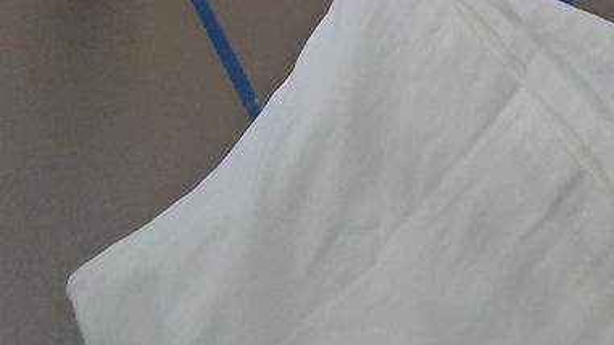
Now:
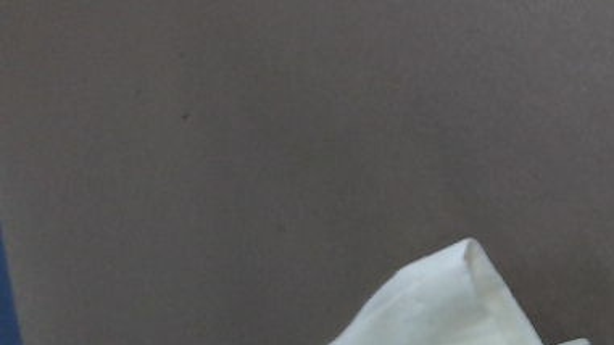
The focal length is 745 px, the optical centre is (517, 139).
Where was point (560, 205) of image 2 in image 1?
out of view
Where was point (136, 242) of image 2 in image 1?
out of view
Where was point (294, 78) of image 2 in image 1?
out of view
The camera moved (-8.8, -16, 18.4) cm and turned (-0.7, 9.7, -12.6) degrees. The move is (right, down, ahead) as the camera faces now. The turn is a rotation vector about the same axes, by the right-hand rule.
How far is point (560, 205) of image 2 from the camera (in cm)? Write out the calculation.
Match in image 1: out of view, so can't triangulate
Estimated depth ≈ 18.3 cm
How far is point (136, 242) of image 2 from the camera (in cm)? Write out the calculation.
Match in image 1: out of view, so can't triangulate
Estimated depth ≈ 21.7 cm
